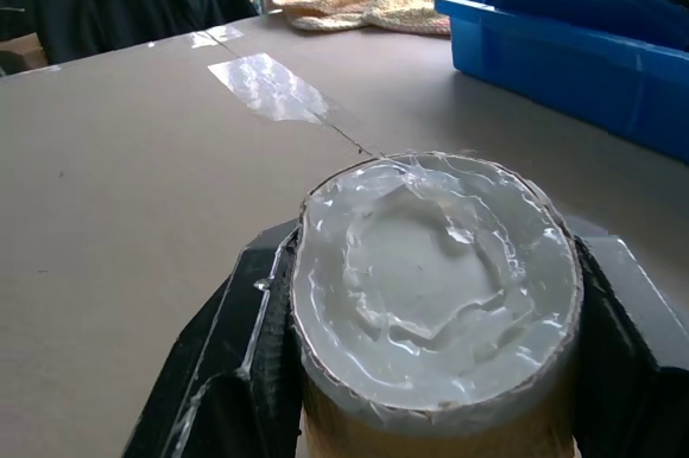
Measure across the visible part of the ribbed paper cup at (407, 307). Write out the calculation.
Physical size ≈ 4.1 cm
Endpoints: (294, 307), (580, 307)
Size in the image = 580 − 294 = 286 px
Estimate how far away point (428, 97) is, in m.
0.35
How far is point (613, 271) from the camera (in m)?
0.07
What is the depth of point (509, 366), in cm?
6.1
